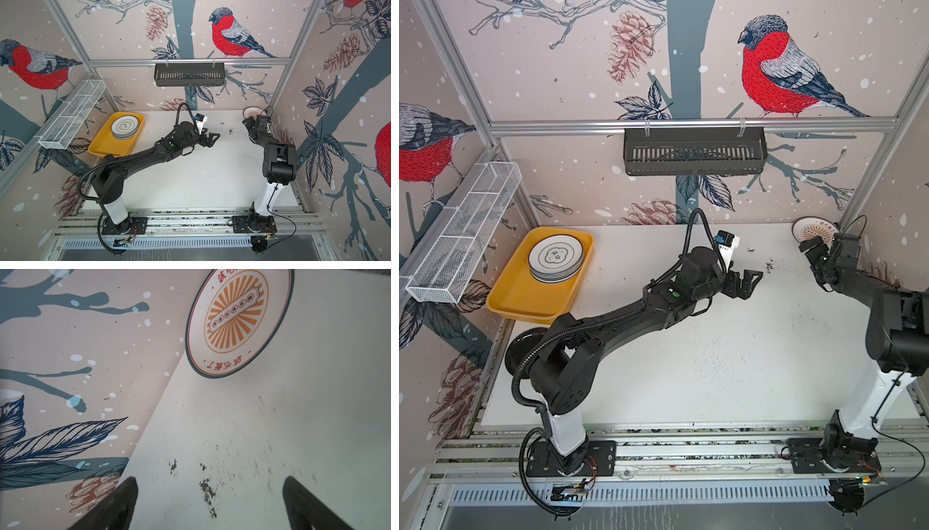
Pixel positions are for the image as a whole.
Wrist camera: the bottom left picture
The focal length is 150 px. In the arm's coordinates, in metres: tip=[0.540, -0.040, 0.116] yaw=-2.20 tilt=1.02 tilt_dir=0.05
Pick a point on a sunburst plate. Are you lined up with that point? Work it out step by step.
Sunburst plate: at (238, 324)
Going straight down, the gripper lands at: (271, 465)
Gap right in the image ≈ -0.023 m
Gap up in the image ≈ 0.174 m
Image right, in the arm's axes = (cos(yaw), sin(yaw)) = (cos(-2.20), sin(-2.20)) = (-0.589, -0.808)
Image up, in the arm's axes = (-sin(yaw), cos(yaw)) = (0.808, -0.589)
Move = gap right × image right + gap up × image up = -0.023 × (-0.589, -0.808) + 0.174 × (0.808, -0.589) = (0.154, -0.084) m
New position = tip + move = (0.540, -0.040) + (0.154, -0.084) = (0.694, -0.124) m
Length of the move = √(0.154² + (-0.084)²) = 0.175 m
Lined up (within 0.02 m)? 0.175 ≥ 0.02, so no
